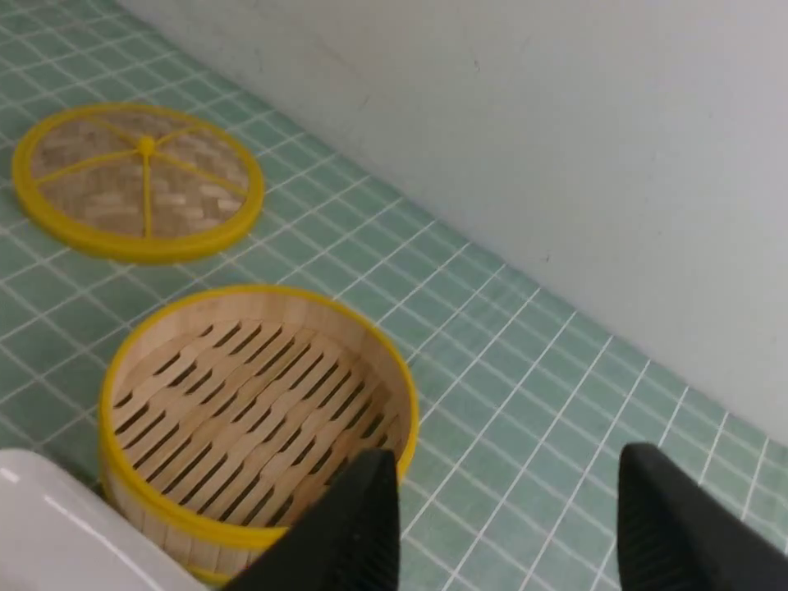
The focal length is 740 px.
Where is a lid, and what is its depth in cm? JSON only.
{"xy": [138, 181], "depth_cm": 71.2}
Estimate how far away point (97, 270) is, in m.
0.664
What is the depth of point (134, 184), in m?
0.709
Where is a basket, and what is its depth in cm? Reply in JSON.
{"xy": [258, 384], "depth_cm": 60.0}
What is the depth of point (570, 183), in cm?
76.0
